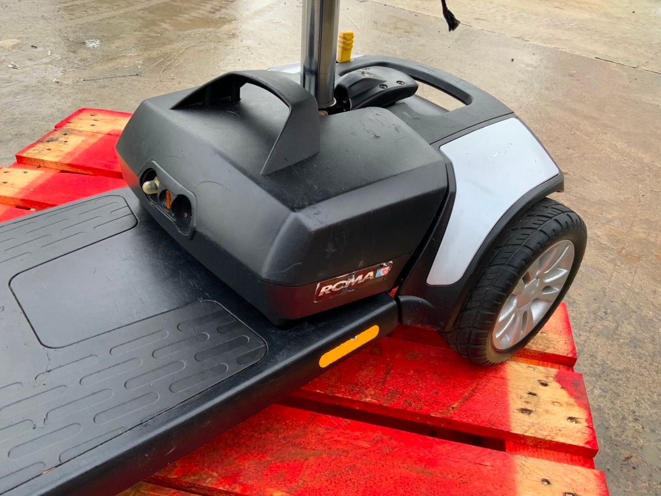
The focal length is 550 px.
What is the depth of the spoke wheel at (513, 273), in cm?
64.3
